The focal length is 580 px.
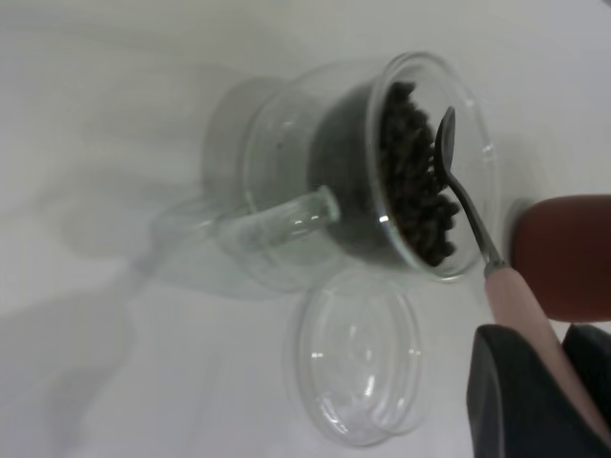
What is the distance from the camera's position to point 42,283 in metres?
0.19

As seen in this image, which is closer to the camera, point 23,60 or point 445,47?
point 23,60

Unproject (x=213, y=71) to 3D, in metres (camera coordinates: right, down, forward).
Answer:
(-0.043, -0.071, 0.254)

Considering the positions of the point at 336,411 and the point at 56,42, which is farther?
the point at 336,411

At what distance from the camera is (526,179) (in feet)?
1.55

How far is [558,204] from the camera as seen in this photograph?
0.42 metres

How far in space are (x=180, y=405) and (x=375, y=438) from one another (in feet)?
0.41

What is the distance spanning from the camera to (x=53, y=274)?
0.645ft

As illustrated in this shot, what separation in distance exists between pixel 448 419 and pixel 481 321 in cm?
7.5

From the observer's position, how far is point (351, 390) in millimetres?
298

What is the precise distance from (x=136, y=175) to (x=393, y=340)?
17.4cm

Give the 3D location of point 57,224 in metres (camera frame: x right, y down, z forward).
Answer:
(-0.086, -0.004, 0.199)

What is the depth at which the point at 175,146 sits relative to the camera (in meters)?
0.24

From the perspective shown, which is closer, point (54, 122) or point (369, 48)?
point (54, 122)

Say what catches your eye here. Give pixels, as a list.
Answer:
- coffee cup [363,171]

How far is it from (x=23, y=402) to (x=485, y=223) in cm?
31.6

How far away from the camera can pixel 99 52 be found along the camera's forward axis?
0.710ft

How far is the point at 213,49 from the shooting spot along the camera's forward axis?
0.839 ft
